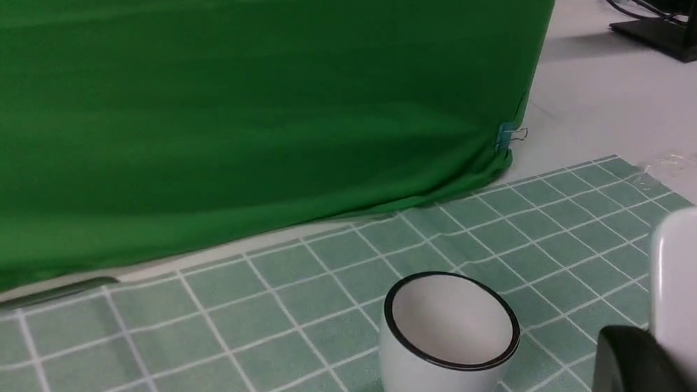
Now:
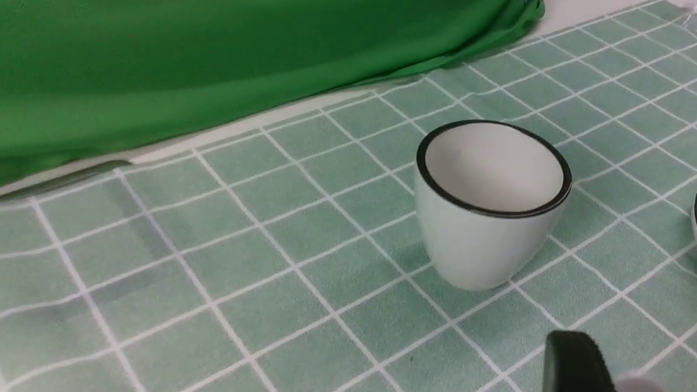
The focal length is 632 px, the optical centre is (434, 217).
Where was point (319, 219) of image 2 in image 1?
[287, 350]
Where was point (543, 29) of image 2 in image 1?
[509, 176]
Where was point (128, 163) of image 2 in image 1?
[115, 281]
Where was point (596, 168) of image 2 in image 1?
[546, 315]
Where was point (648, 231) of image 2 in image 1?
[590, 382]
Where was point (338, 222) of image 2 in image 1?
[304, 354]
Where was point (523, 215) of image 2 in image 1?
[474, 368]
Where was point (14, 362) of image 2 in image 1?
out of view
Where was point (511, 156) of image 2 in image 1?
[468, 309]
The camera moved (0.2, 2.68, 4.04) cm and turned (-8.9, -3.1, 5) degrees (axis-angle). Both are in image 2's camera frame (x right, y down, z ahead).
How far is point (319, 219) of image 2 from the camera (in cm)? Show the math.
In image 1: (287, 350)
Lens distortion: small
Corrected for the turn = (287, 350) rotated by (8.9, 3.1, -5) degrees = (333, 260)
Shift in y = 260 - 219 = 41 px
Pixels from centre = 260 - 217 = 43 px
Depth = (focal length * move down - pixels from centre * move ahead) / shift = (632 * 2.68 - 43 * 4.04) / 41 = (1693.76 - 173.72) / 41 = 1520.04 / 41 = 37.1 cm
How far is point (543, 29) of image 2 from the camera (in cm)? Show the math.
In image 1: (509, 176)
Lens distortion: small
Corrected for the turn = (509, 176) rotated by (8.9, 3.1, -5) degrees = (538, 67)
Shift in y = 67 - 29 = 38 px
Pixels from centre = 67 - 217 = -150 px
Depth = (focal length * move down - pixels from centre * move ahead) / shift = (632 * 2.68 - (-150) * 4.04) / 38 = (1693.76 - (-606)) / 38 = 2299.76 / 38 = 60.5 cm
